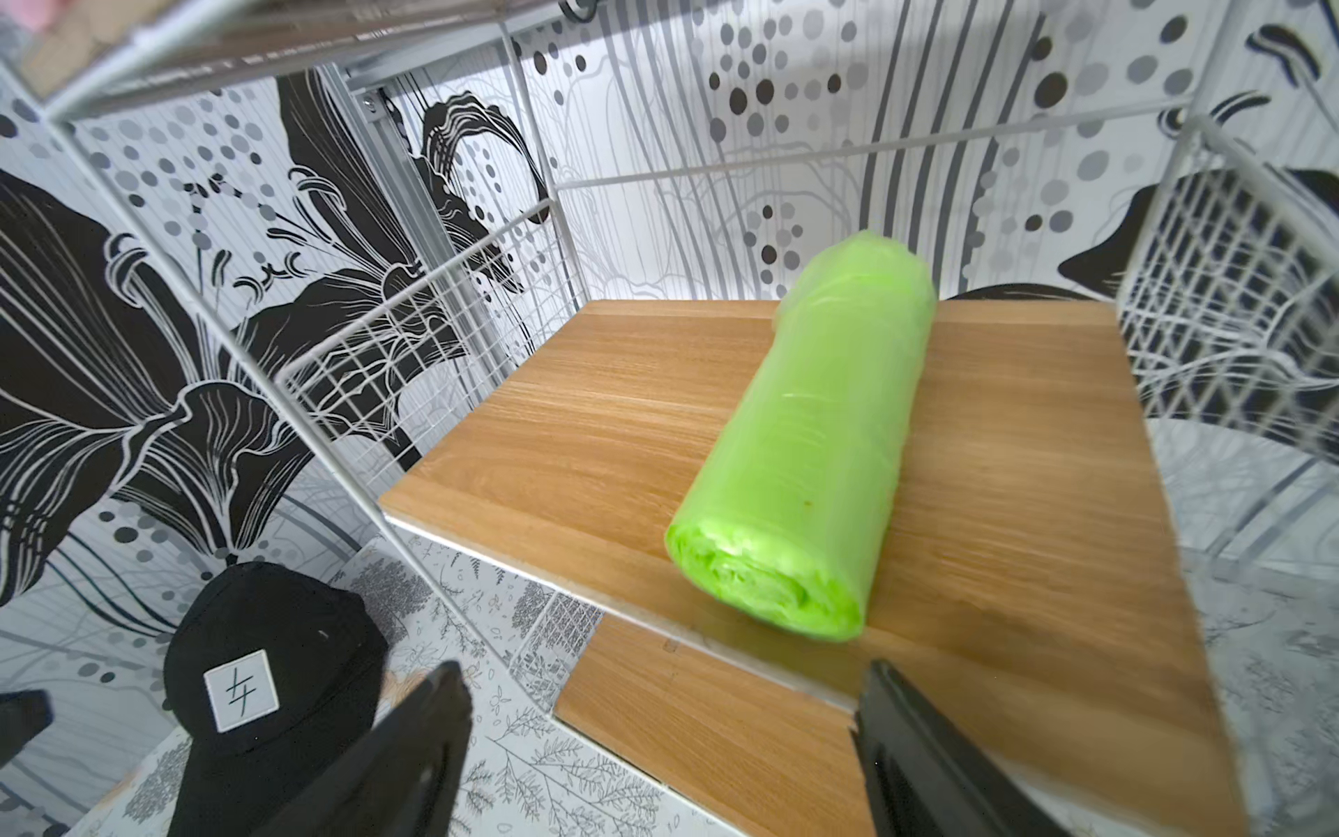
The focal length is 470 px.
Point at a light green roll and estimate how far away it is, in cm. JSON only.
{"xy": [774, 538], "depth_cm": 10.8}
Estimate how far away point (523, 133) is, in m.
0.472
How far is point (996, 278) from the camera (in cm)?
33.8
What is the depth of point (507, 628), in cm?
44.8
